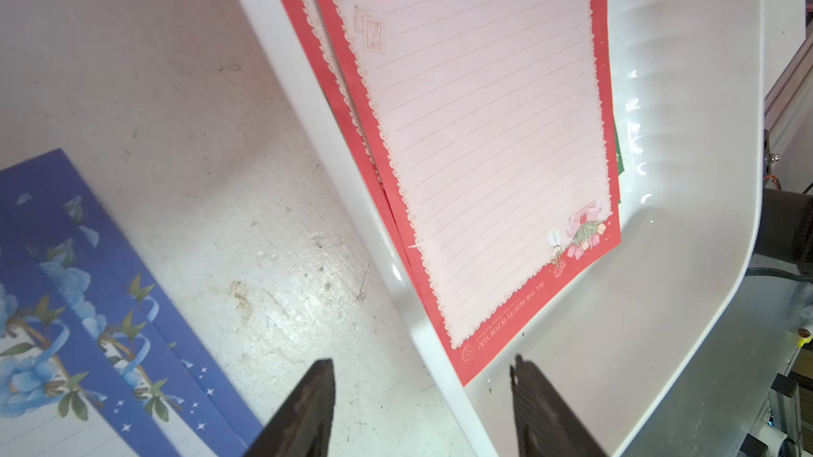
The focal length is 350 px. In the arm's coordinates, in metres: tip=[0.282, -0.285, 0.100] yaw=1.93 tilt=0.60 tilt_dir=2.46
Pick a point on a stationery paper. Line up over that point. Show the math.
Stationery paper: at (116, 311)
Going straight down, the gripper lands at: (330, 267)
Gap right in the image ~ -0.079 m
Gap up in the image ~ 0.001 m
Image right, in the arm's axes = (cos(yaw), sin(yaw)) = (cos(1.93), sin(1.93)) = (-0.352, 0.936)
Image up, in the arm's axes = (-sin(yaw), cos(yaw)) = (-0.936, -0.352)
Move = gap right * image right + gap up * image up = -0.079 * (-0.352, 0.936) + 0.001 * (-0.936, -0.352) = (0.027, -0.074) m
Target = tip + move = (0.282, -0.285) + (0.027, -0.074) = (0.309, -0.359) m
Distance to move = sqrt(0.027**2 + (-0.074)**2) = 0.079 m
Lined up before the move (within 0.02 m)? 0.079 >= 0.02, so no
